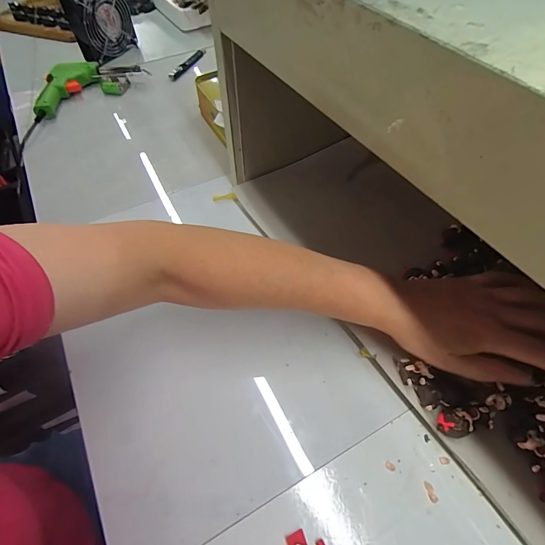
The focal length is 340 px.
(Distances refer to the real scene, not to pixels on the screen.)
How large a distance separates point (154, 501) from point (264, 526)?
3.76 inches

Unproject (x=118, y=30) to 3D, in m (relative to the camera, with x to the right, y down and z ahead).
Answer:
(-0.313, -0.494, 0.694)

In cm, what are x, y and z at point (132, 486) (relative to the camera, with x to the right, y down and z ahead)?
(-12.1, 18.5, 29.3)

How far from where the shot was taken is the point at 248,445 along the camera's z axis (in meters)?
0.317

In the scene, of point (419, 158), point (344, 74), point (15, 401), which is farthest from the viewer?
point (15, 401)

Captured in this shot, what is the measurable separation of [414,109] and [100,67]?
27.32 inches

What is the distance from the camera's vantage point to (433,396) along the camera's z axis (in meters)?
0.307

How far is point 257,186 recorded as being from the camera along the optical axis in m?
0.494

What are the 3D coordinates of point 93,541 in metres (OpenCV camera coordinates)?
(-0.190, 0.286, 0.361)

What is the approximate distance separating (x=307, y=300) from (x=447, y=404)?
16.8cm

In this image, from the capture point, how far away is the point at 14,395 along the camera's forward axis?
60.1cm

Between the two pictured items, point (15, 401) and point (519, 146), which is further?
point (15, 401)

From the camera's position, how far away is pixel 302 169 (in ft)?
1.655

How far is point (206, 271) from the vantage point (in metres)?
0.264

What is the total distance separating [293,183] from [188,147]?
195mm

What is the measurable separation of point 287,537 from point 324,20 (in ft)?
1.231

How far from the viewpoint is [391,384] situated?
34.3 centimetres

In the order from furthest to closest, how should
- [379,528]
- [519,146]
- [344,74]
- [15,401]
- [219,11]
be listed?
[15,401]
[219,11]
[379,528]
[344,74]
[519,146]

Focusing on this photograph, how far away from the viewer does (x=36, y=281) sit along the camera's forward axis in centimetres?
19.3

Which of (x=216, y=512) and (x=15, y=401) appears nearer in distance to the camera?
(x=216, y=512)

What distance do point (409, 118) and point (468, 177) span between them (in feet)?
0.151

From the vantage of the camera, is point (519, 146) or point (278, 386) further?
point (278, 386)

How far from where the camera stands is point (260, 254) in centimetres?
27.9
